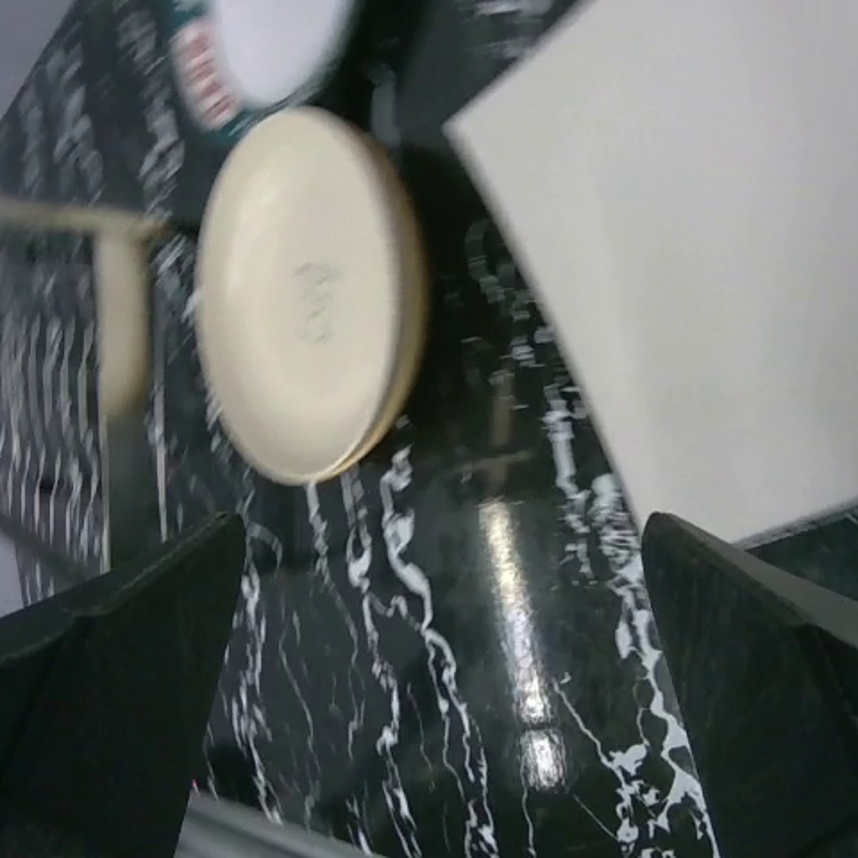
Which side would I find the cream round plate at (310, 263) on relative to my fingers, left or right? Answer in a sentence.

From the hand's current position, the cream round plate at (310, 263) is to the left.

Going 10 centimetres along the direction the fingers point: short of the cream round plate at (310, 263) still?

yes

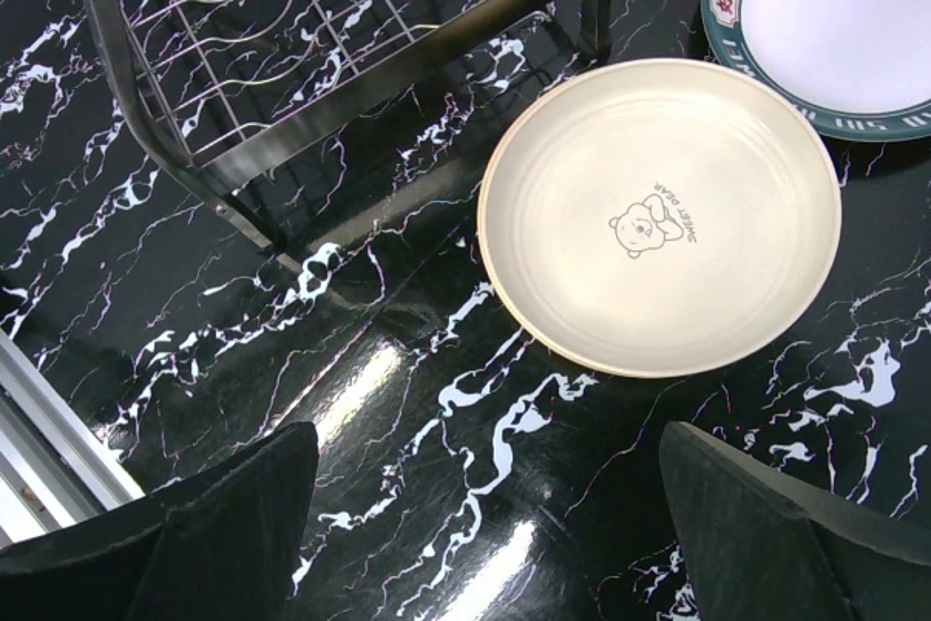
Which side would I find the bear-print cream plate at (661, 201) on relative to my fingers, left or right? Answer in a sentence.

From the hand's current position, the bear-print cream plate at (661, 201) is to the right.

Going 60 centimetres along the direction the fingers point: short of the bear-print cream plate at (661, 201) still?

no

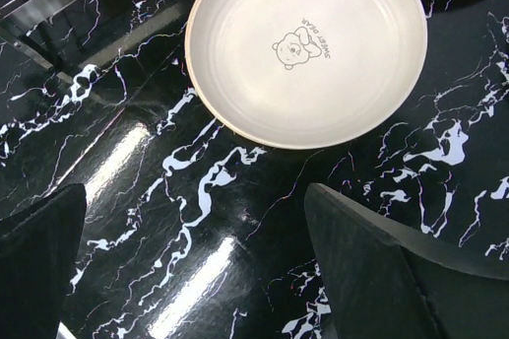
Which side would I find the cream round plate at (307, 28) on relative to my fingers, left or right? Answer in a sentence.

From the hand's current position, the cream round plate at (307, 28) is to the right.

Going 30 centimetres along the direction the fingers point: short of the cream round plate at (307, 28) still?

no

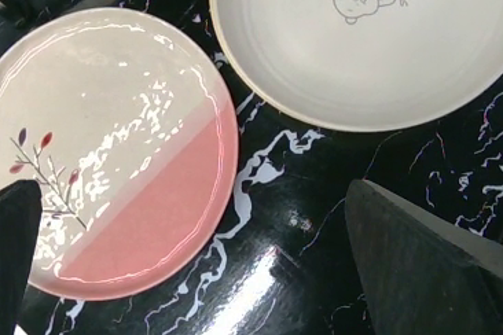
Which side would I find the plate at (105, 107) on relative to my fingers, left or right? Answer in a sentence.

From the hand's current position, the plate at (105, 107) is to the left.

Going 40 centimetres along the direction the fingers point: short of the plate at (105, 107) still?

no

